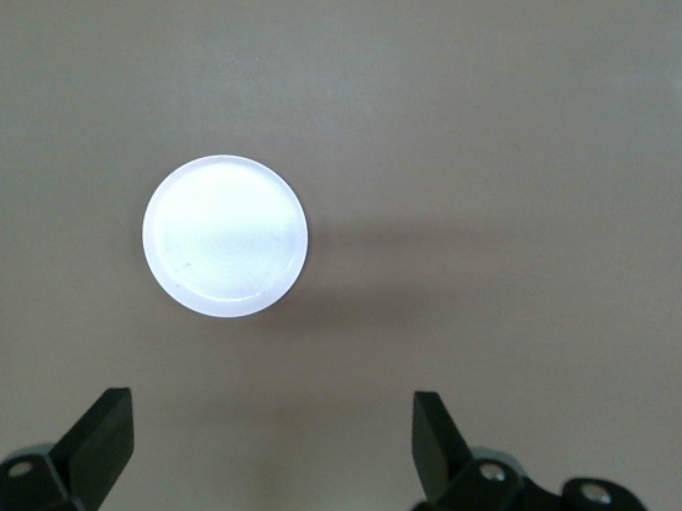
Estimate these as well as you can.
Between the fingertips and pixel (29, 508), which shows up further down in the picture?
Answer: Pixel (29, 508).
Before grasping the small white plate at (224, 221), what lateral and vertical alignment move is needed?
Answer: Left by 8.2 cm and up by 2.3 cm.
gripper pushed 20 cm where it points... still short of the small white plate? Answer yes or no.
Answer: Yes.
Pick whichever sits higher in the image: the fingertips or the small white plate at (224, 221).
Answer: The small white plate at (224, 221).
